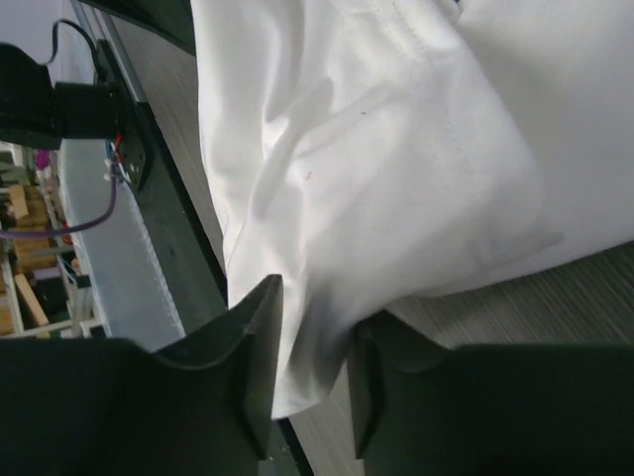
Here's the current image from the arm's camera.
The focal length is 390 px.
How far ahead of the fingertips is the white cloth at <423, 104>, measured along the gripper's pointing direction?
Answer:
4.1 cm from the fingertips.
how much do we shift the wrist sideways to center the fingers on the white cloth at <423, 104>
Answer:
About 3.9 cm to the right.
